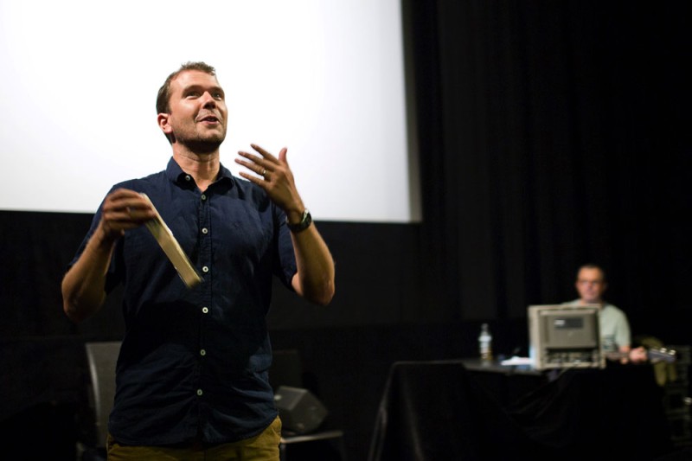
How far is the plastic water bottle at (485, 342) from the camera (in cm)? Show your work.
Edges: (485, 323), (485, 361)
Actual size ≈ 25.7 cm
Size in the image = 361 − 323 = 38 px
Focal length ≈ 740 px
Depth = focal length × actual size ÷ size in the image = 740 × 25.7 ÷ 38 = 500.5 cm
